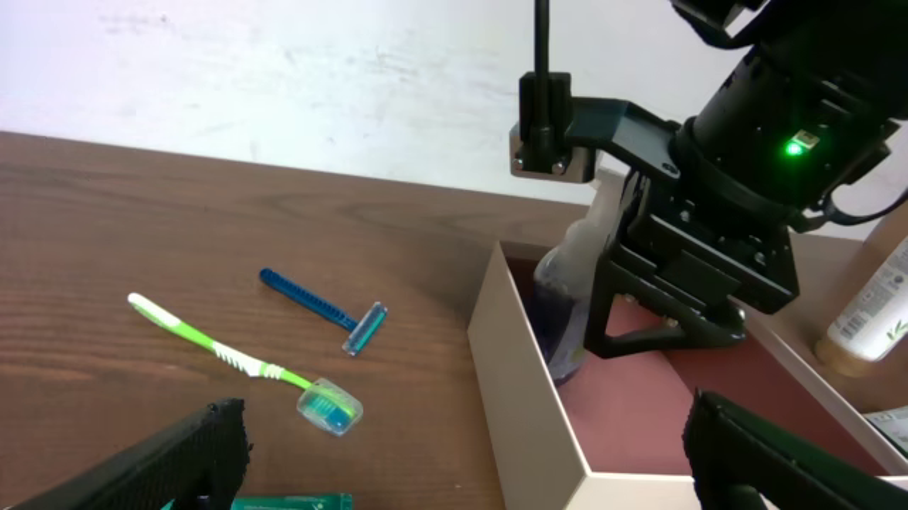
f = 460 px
| the green toothbrush at (329, 405) side relative to gripper (left/right) | left |
| the box at (626, 415) distance (gripper tips) (inches) | 11.8 |
| the blue handle at (273, 278) left-right relation to gripper | left |
| the green toothbrush at (329, 405) forward distance from tips along the gripper's pointing direction (inches) | 5.8 |
